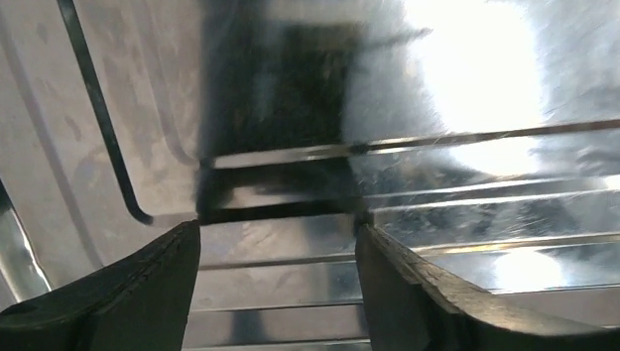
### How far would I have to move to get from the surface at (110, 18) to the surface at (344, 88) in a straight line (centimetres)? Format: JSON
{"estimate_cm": 7.5}

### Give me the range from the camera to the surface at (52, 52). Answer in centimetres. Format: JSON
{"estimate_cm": 13.1}

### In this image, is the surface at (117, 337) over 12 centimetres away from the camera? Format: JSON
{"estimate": false}

